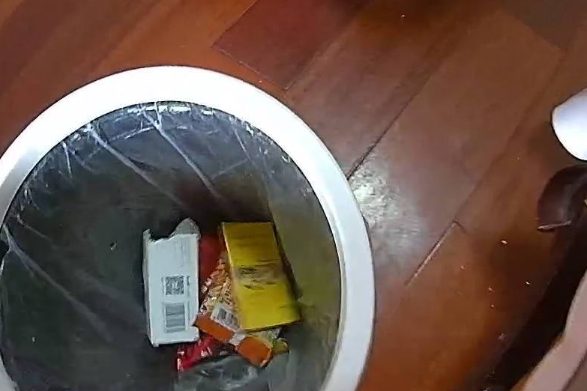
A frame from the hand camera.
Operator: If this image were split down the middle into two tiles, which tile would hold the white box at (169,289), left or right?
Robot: left
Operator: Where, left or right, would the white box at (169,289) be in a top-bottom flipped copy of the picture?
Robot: left
